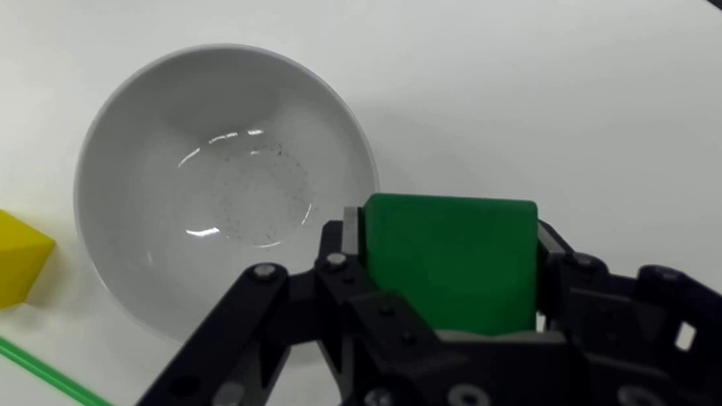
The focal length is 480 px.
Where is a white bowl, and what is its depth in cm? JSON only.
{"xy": [225, 160], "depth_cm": 30.1}
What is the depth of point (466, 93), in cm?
31.1
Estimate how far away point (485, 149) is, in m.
0.310
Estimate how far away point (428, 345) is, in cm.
8.7
